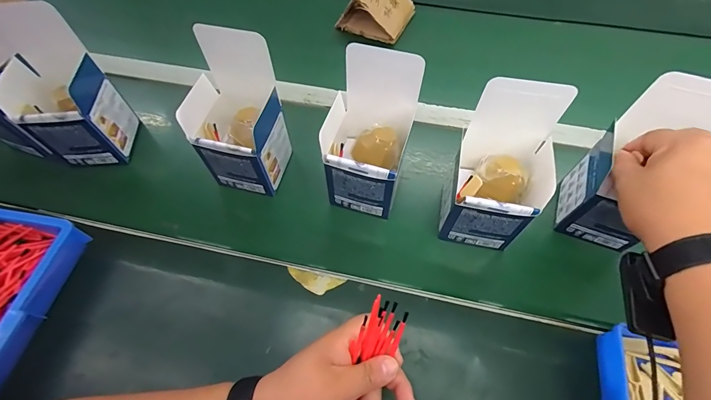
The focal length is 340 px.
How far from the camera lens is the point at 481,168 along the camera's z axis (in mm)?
391

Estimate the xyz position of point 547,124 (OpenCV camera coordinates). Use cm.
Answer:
(19.0, -7.4, 34.0)

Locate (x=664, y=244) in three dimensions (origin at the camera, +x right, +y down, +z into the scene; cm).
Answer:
(23.1, 3.3, 25.8)

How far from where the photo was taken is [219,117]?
42.7 centimetres

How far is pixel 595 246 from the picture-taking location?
1.366 ft

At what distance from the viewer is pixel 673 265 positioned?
0.821ft

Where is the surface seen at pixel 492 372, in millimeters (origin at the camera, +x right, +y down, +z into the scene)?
(140, 177, 352)

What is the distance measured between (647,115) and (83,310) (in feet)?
2.06

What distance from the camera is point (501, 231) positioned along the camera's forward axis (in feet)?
1.24

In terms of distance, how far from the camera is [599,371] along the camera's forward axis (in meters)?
0.34

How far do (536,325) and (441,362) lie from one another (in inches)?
4.47

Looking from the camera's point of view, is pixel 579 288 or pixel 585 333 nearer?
pixel 585 333

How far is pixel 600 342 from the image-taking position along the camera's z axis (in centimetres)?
35.8

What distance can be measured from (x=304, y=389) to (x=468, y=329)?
0.19 m

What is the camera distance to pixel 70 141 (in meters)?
0.43

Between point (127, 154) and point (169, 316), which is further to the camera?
point (127, 154)

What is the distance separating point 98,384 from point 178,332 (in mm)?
89

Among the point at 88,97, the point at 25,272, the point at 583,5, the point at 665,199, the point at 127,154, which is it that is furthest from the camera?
the point at 583,5

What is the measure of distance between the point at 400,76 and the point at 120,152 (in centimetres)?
38.5

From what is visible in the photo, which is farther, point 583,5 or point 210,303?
point 583,5

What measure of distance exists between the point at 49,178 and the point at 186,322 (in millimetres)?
349

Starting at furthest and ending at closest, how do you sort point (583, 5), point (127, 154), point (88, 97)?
point (583, 5), point (127, 154), point (88, 97)

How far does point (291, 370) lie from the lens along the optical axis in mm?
298
